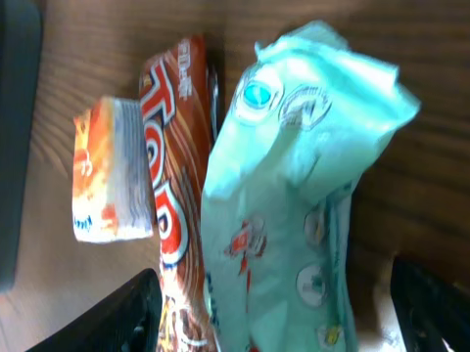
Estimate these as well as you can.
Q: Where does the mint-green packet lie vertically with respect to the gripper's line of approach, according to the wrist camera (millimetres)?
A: A correction of 56 mm up.
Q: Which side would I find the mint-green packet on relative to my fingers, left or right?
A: I'm going with right.
